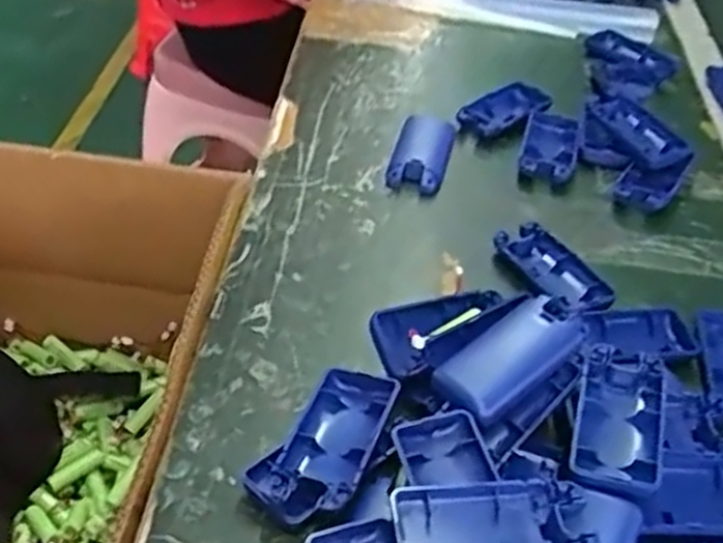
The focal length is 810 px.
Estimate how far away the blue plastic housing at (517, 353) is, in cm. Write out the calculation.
Edge pixels: (453, 405), (567, 307)
Actual size ≈ 8.3 cm
Size in pixels = √((567 − 453)² + (405 − 307)²) = 150 px
Distance from the camera = focal length × actual size / size in pixels = 810 × 8.3 / 150 = 44.8 cm
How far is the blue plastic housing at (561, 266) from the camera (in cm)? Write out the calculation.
Edge pixels: (502, 230), (602, 310)
Actual size ≈ 8.8 cm
Size in pixels = √((602 − 502)² + (310 − 230)²) = 128 px
Distance from the camera = focal length × actual size / size in pixels = 810 × 8.8 / 128 = 55.7 cm
